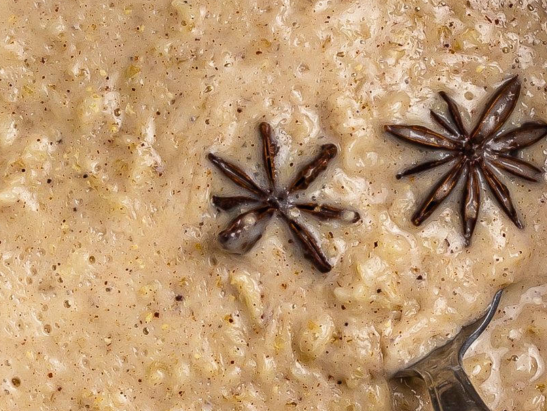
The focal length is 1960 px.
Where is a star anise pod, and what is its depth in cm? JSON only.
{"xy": [473, 155], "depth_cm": 39.0}
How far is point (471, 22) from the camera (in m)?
0.397
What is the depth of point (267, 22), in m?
0.392
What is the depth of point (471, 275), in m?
0.392
